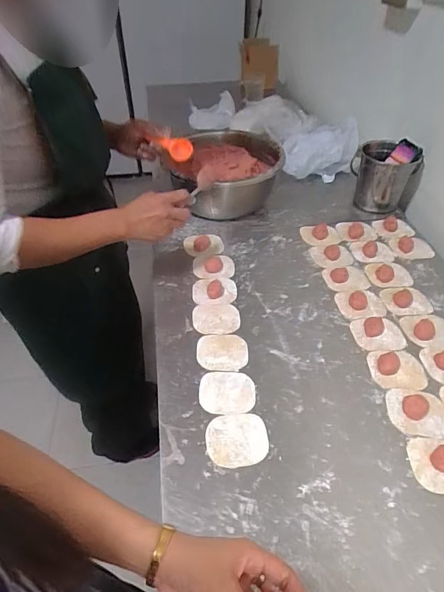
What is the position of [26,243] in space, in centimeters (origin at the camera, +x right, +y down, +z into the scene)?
(-28.3, -7.5, 56.9)

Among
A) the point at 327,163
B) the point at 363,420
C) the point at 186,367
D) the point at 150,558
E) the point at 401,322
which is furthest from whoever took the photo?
the point at 327,163

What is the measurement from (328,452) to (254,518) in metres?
0.132

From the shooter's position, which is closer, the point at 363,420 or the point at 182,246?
the point at 363,420

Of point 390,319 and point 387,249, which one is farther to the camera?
point 387,249

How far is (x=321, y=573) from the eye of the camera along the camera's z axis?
42.7 centimetres

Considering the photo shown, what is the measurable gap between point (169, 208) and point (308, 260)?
31.7 cm

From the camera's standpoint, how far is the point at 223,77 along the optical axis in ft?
4.780

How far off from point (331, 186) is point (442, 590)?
87.1 cm

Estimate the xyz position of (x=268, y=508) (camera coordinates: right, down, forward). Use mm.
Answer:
(57, 257, 476)

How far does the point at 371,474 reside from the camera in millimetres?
504

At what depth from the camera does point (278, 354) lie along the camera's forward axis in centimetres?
64.8

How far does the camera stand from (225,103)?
4.069 feet

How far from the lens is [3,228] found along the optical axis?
53.0cm

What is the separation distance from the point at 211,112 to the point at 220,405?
1.055m

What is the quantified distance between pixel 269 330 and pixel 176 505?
12.47 inches

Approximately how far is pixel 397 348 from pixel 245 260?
13.24 inches

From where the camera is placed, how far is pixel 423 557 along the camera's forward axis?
43.8 centimetres

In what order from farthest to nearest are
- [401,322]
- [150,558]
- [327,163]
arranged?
[327,163], [401,322], [150,558]

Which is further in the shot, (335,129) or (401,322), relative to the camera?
(335,129)

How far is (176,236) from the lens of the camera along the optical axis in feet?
2.907

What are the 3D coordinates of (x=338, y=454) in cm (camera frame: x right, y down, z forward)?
(15.5, 21.2, 52.4)

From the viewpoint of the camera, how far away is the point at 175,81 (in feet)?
4.497
